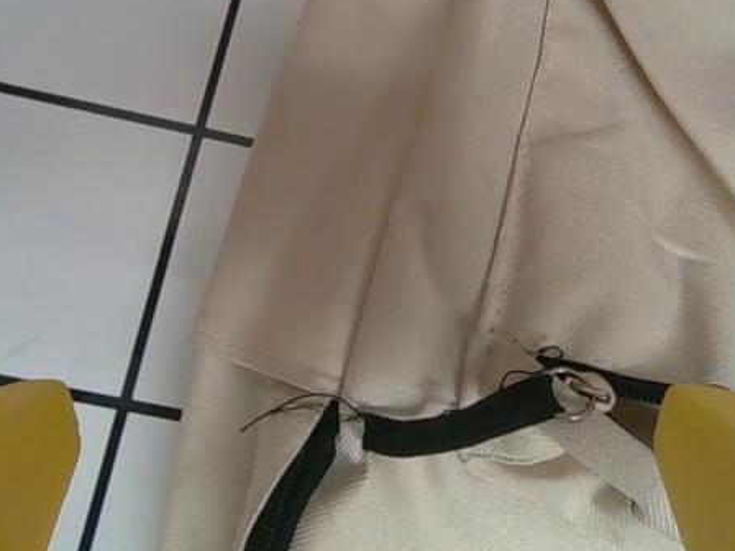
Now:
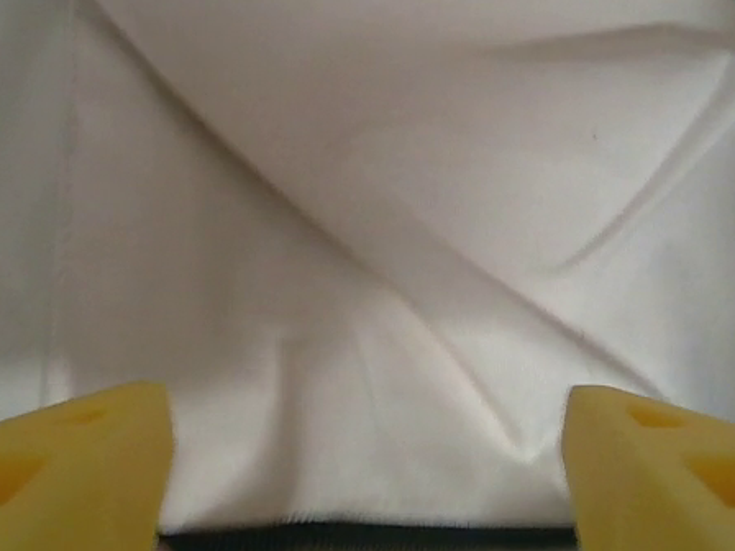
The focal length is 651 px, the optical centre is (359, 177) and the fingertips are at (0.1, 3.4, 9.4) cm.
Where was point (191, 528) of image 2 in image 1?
[622, 372]
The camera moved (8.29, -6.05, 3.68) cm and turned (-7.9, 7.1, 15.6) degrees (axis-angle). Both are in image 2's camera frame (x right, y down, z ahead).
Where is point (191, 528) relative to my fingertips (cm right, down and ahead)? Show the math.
Same point in image 1: (622, 372)
Lens distortion: small
Without the rotation = (622, 372) rotated by (7.9, -7.1, -15.6) degrees = (556, 211)
Shift in x = 556 - 191 = 365 px
Pixels from centre = 556 - 359 = 197 px
Depth = (focal length * move right - pixels from centre * move ahead) / shift = (651 * 8.29 - 197 * 3.68) / 365 = (5396.79 - 724.96) / 365 = 4671.83 / 365 = 12.8 cm
Right of the camera = (x - centre x) * depth / focal length = (191 - 359) * 12.8 / 651 = -3.3 cm
Down from the camera = (y - centre y) * depth / focal length = (528 - 177) * 12.8 / 651 = 6.9 cm
Offset = (right, down, depth) - fingertips = (-3.3, 6.9, 12.8) - (0.1, 3.4, 9.4) = (-3.4, 3.5, 3.4) cm
Would the fingertips close on that exact spot? no
